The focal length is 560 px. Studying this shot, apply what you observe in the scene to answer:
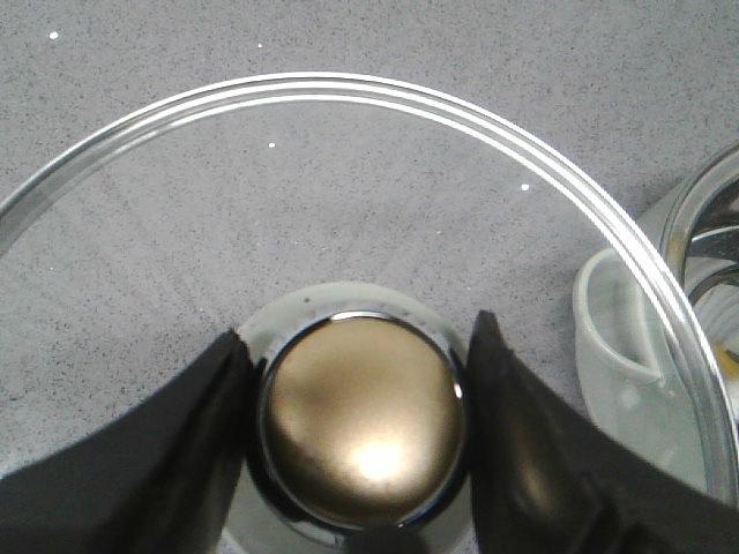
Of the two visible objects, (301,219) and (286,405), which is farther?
(301,219)

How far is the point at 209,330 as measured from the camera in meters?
0.416

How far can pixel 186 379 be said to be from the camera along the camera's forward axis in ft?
0.309

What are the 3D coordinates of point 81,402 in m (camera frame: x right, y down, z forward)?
(-0.200, 0.104, 0.394)

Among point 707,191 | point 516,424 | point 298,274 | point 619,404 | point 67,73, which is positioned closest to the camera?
point 516,424

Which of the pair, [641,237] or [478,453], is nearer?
[478,453]

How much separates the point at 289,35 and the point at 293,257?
0.758 ft

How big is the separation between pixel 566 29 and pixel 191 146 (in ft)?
1.190

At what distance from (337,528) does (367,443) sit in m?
0.015

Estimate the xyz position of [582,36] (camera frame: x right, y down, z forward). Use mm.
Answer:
(198, -201, 534)

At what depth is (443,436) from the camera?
10.4 centimetres

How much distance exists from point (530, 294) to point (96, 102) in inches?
15.94

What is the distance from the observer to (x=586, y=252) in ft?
1.451

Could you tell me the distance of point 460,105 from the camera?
18.2cm

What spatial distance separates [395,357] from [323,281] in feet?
1.069

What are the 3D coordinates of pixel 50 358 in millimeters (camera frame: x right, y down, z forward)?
(-229, 76, 408)

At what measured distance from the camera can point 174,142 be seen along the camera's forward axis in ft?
1.593

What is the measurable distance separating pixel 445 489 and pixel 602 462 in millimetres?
35

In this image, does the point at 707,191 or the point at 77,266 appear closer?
the point at 707,191

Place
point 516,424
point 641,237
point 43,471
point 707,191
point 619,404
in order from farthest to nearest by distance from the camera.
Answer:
1. point 619,404
2. point 707,191
3. point 641,237
4. point 516,424
5. point 43,471

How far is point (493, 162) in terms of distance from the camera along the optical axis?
1.570 ft

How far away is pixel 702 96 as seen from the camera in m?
0.502

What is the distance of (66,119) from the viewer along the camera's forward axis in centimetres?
49.5
